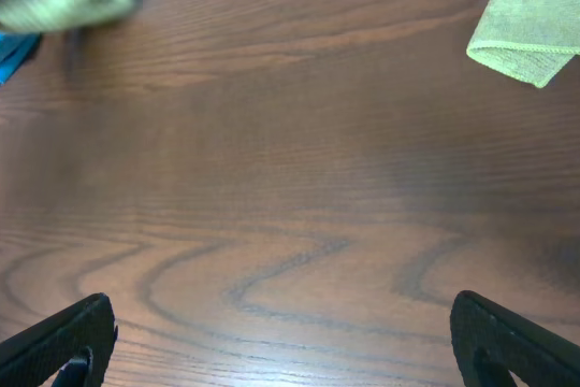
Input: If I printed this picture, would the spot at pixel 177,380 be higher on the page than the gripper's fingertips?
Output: no
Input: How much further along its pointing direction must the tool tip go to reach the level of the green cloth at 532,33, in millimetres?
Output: 218
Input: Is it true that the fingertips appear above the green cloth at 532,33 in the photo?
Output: no
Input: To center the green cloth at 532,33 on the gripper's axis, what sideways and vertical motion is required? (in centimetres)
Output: right by 19.3; up by 7.2
